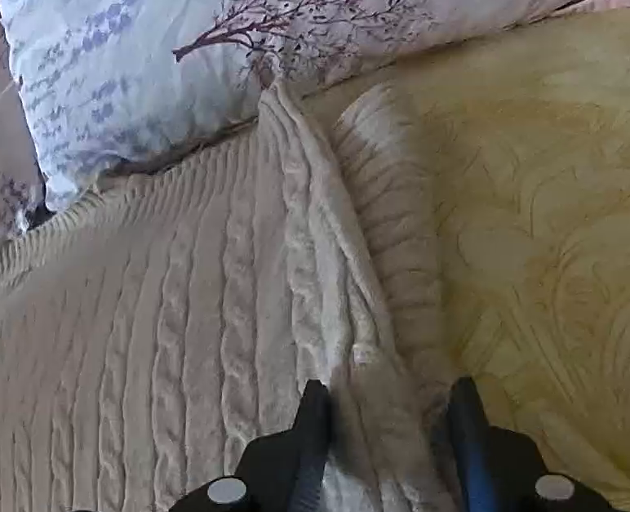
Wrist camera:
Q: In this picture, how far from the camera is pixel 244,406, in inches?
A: 5.5
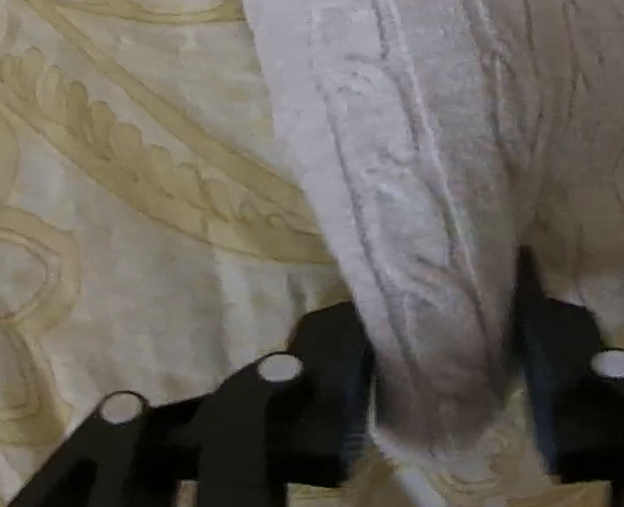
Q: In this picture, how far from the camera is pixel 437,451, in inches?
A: 3.9
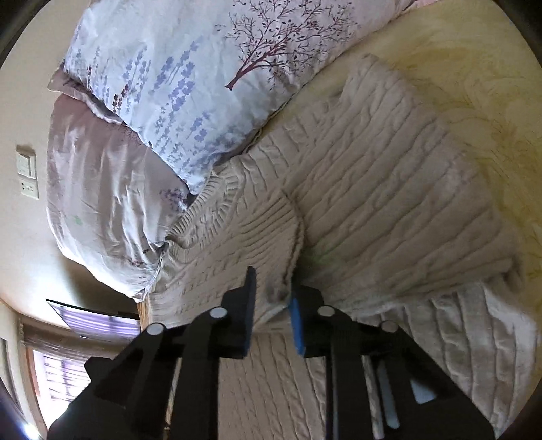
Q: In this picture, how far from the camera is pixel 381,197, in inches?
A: 3.8
